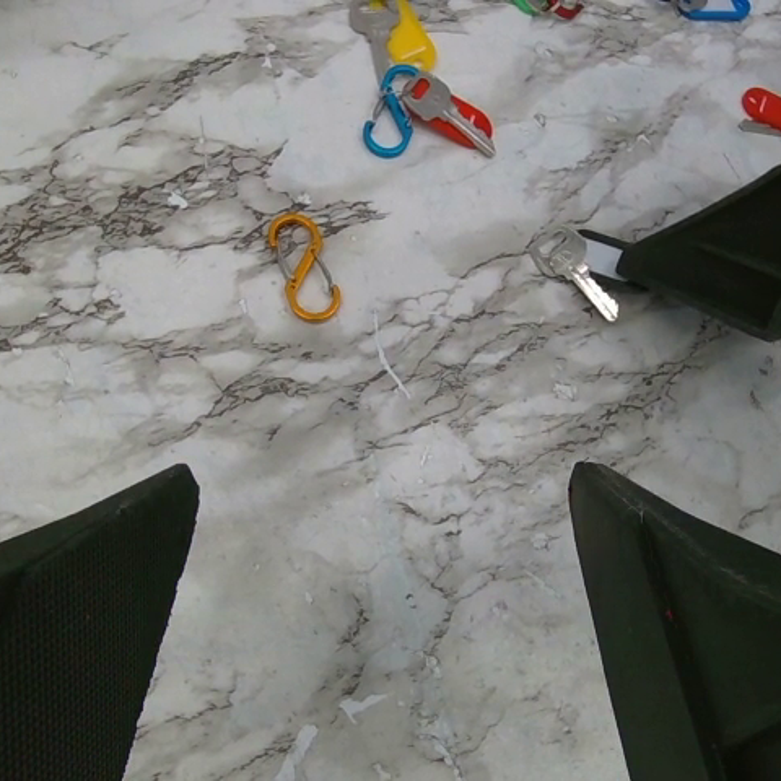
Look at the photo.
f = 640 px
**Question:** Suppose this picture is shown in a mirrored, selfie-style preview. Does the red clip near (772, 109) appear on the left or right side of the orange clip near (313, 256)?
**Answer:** left

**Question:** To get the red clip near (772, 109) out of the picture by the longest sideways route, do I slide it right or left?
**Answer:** left

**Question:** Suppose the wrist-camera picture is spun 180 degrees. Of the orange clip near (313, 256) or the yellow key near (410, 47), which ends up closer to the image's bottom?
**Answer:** the yellow key

